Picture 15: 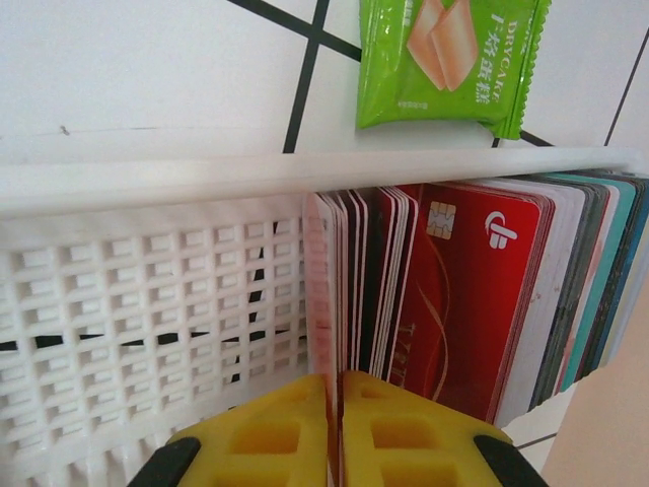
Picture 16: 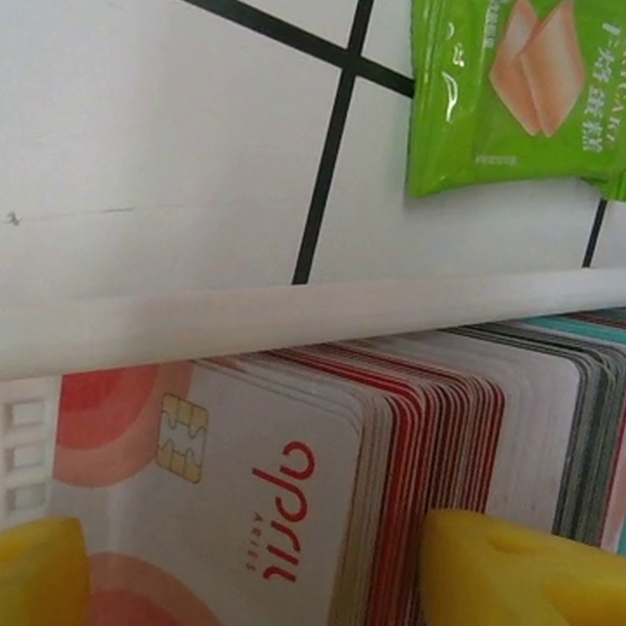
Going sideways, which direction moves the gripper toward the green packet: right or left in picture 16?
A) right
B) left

A

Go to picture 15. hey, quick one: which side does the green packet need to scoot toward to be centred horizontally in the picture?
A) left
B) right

A

